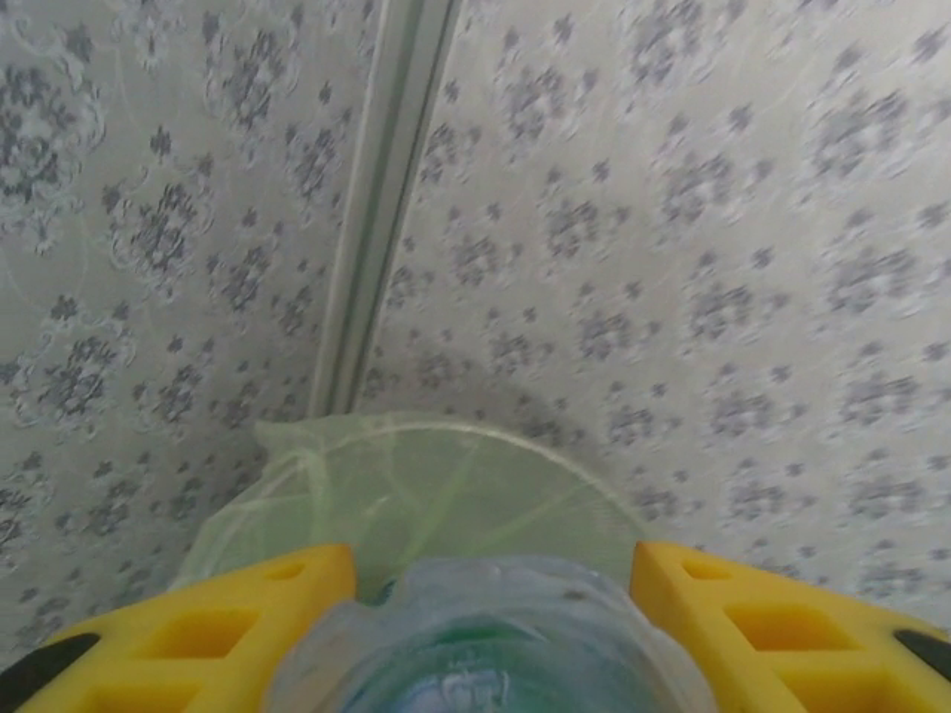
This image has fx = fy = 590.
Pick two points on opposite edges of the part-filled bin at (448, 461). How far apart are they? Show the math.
True size ≈ 22.4 cm
Edges: (223, 508), (627, 508)
Apparent size = 627 - 223 = 404 px
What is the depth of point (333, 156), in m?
0.388
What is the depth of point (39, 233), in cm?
22.8
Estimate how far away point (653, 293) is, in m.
0.411
